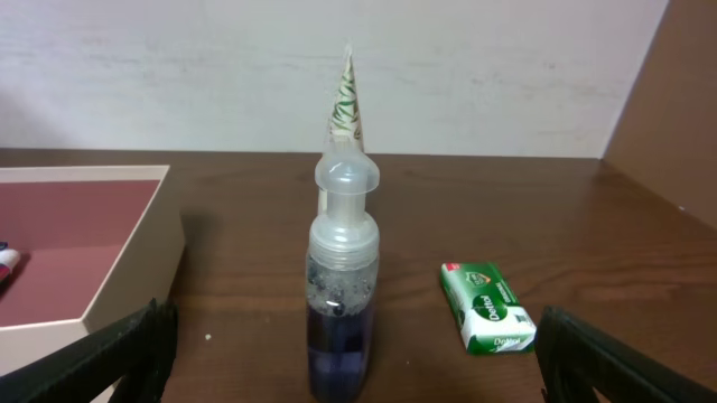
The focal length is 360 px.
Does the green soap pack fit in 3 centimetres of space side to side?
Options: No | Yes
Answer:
No
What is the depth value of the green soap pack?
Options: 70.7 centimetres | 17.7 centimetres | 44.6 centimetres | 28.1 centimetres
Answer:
28.1 centimetres
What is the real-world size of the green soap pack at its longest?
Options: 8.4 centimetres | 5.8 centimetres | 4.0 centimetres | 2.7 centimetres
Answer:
8.4 centimetres
